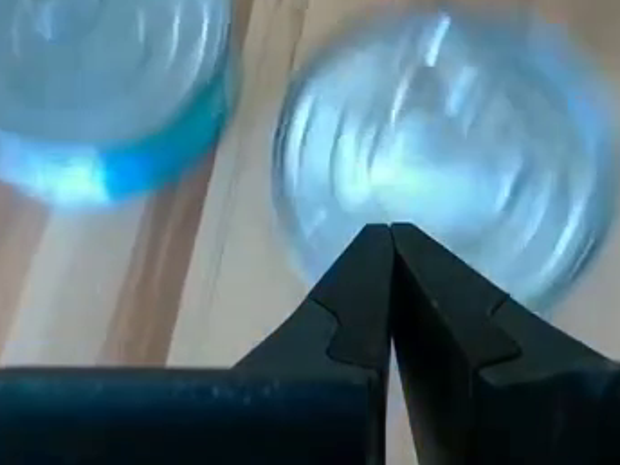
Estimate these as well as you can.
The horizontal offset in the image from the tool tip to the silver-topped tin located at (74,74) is 0.080 metres to the left.
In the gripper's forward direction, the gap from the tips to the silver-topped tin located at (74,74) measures 0.053 metres.
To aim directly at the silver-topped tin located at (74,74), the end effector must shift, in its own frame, up.
